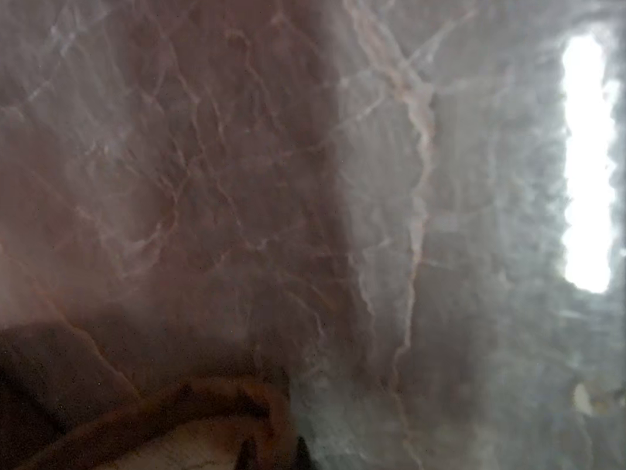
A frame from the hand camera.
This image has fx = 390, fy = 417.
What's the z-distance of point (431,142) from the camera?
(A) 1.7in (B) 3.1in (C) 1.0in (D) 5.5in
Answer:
B
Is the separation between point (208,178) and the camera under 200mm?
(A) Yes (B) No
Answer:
A
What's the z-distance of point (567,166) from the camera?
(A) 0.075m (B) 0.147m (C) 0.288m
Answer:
A
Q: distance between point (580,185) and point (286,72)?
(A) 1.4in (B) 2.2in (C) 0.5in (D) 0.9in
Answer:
B
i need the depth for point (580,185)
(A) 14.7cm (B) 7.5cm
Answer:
B
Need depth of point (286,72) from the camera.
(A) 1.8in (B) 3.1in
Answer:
B
